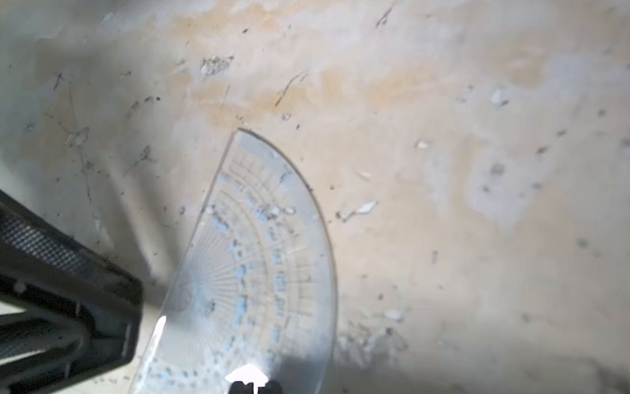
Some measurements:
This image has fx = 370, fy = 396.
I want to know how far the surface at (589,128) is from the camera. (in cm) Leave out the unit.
8.8
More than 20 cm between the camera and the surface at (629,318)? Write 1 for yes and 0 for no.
0
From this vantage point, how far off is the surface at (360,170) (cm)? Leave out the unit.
10.4
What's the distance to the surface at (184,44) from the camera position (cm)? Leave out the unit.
13.9
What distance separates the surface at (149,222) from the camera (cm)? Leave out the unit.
12.9
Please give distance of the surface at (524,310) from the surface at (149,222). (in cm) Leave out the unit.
11.2
